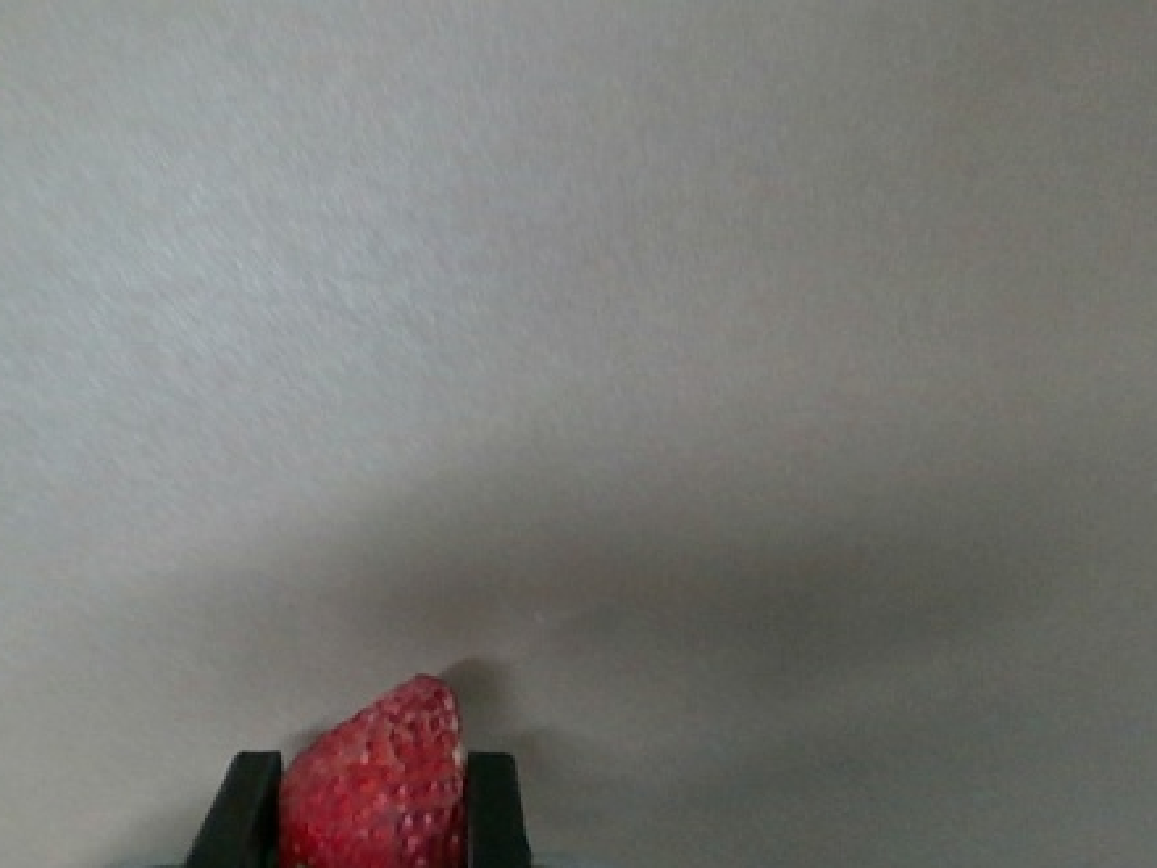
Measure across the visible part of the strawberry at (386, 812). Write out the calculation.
Actual span ≈ 2.5 cm
Edge pixels: (280, 812), (464, 812)
Span in the image = 464 - 280 = 184 px
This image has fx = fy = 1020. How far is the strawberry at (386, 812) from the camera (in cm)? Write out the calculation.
Distance = focal length * actual span / span in the image = 1020 * 2.5 / 184 = 13.9 cm
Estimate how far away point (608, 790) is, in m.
0.171
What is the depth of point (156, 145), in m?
0.171
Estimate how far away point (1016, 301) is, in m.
0.169
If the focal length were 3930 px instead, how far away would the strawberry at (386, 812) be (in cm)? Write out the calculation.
Distance = focal length * actual span / span in the image = 3930 * 2.5 / 184 = 53.4 cm
